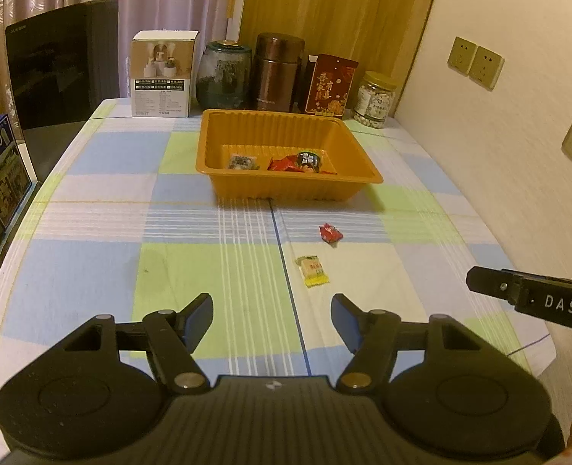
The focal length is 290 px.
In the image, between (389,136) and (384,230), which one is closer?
(384,230)

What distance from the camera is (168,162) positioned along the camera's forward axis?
17.38 inches

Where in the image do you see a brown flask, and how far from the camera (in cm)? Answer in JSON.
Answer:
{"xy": [279, 72], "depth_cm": 56.4}

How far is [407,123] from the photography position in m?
0.757

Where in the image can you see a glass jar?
[223, 76]

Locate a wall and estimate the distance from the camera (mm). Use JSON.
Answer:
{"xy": [510, 141], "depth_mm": 430}

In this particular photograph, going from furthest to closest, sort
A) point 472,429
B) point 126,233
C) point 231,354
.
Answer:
1. point 126,233
2. point 231,354
3. point 472,429

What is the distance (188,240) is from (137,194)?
0.399 ft

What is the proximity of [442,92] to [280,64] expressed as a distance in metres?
0.427

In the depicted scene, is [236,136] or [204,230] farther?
[236,136]

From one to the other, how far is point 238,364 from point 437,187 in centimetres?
54.4

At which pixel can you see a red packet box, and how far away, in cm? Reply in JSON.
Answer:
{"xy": [330, 87], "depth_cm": 61.8}

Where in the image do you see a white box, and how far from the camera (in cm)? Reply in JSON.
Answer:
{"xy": [162, 76], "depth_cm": 48.1}

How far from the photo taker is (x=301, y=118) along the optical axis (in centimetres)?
51.6

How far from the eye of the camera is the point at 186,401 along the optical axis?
5.1 centimetres

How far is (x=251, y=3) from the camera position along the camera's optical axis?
50.1cm

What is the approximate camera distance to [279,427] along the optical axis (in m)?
0.047

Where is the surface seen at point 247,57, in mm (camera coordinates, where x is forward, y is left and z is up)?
(533, 81, 382)

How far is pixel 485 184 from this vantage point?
0.514m

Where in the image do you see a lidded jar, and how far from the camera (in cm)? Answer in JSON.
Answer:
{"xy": [376, 100], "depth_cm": 65.7}

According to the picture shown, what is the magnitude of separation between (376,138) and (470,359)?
0.686 m

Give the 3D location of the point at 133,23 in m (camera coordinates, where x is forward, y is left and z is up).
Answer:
(0.996, 0.760, 1.064)

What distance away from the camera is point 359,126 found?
2.278 feet
